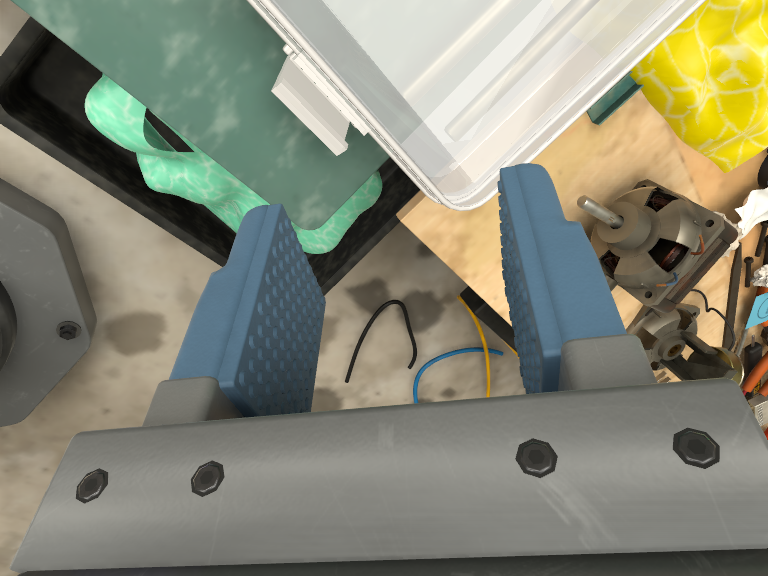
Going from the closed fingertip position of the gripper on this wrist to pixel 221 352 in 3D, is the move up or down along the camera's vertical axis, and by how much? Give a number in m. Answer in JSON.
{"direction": "down", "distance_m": 0.024}

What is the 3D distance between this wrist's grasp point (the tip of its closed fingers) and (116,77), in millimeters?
120

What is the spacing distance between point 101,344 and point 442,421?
715 millimetres

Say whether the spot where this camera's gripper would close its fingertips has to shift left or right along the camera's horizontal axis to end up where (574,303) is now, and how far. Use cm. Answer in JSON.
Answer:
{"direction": "right", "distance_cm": 2.7}

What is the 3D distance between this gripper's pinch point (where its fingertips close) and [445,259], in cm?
22.8

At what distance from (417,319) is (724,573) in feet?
2.50

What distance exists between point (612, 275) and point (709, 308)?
15.7 cm

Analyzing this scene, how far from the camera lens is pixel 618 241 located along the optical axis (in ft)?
1.07

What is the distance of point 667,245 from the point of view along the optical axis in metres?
0.34

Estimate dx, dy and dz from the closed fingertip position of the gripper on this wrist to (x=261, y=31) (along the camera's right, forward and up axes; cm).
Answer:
(-4.8, 4.4, 7.9)

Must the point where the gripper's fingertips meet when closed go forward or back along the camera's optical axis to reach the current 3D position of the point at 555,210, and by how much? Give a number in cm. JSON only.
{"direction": "back", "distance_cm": 3.2}

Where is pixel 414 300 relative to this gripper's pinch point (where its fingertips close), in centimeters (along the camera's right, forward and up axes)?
(4.4, 65.5, -3.2)

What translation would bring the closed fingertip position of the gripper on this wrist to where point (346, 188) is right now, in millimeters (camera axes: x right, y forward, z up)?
(-21, 85, 32)

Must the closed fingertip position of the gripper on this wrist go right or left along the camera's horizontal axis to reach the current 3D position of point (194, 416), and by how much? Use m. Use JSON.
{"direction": "left", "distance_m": 0.035}

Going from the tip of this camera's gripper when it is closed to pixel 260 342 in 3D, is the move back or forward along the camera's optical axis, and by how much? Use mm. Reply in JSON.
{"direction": "back", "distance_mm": 31}

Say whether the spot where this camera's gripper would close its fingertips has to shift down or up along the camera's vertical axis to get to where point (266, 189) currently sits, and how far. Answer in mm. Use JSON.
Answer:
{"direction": "up", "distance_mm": 29}

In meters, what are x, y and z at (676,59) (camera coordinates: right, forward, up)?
(0.176, 0.298, 0.137)

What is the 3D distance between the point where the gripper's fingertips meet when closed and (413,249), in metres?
0.60

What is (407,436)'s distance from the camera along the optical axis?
0.214 feet

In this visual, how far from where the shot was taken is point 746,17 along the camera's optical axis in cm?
29.0
